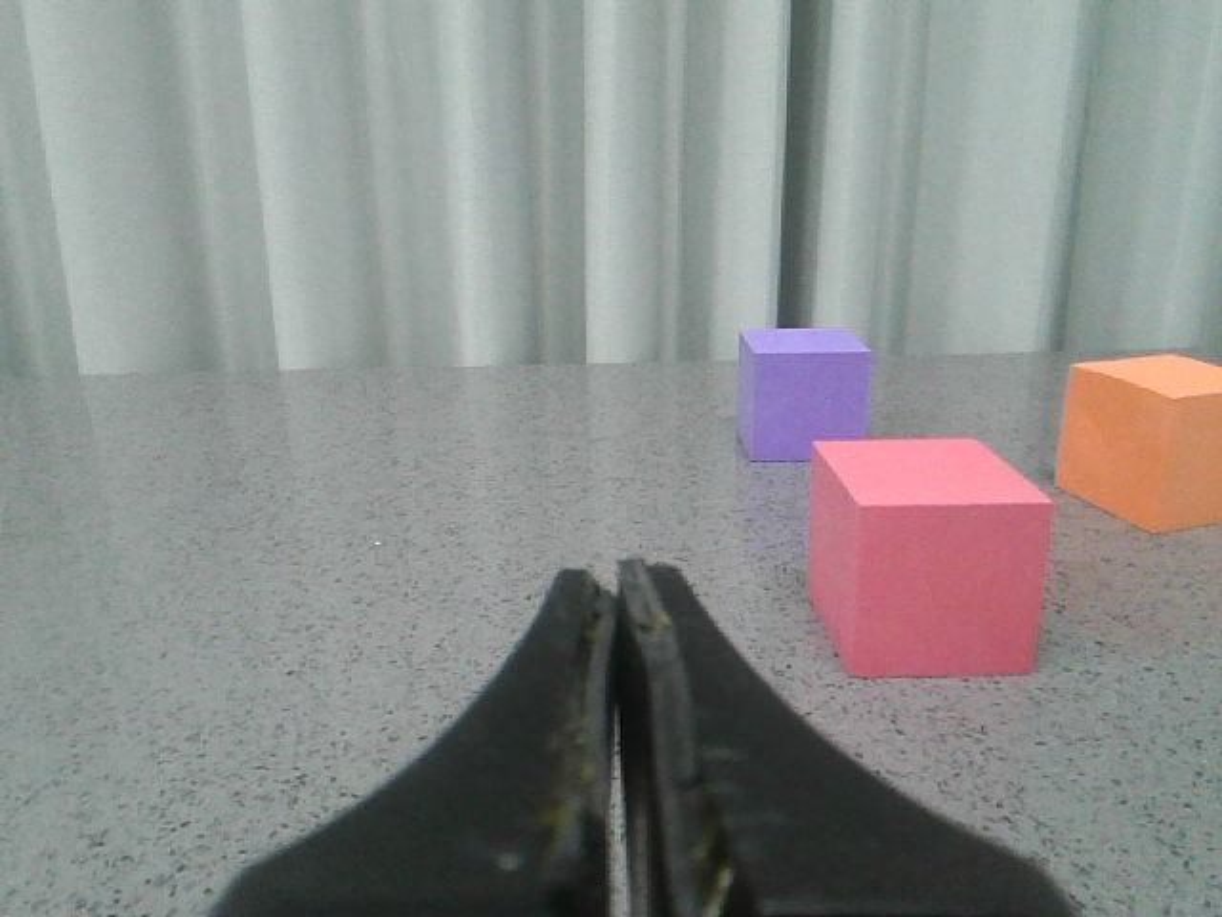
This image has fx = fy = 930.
[request] The purple cube near (804, 377) is the target. Which way does the orange cube near (1138, 457) have to move in the image to reach it, right or left? Format: JSON
[reply] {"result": "left"}
[request] Going by the photo, to move the pink-red cube near (930, 533) to where the orange cube near (1138, 457) is, would you go right or left? Format: JSON
[reply] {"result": "right"}
[request] I'm curious, is the purple cube near (804, 377) wider than 90 mm? Format: JSON
[reply] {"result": false}
[request] Is the pink-red cube near (930, 533) slimmer than 40 mm? Format: JSON
[reply] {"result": false}
[request] To head to the pink-red cube near (930, 533), should the purple cube near (804, 377) move down or up in the image? Format: JSON
[reply] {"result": "down"}
[request] The purple cube near (804, 377) stays put; to reach it, must the pink-red cube near (930, 533) move farther from the camera or closer to it? Format: JSON
[reply] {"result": "farther"}
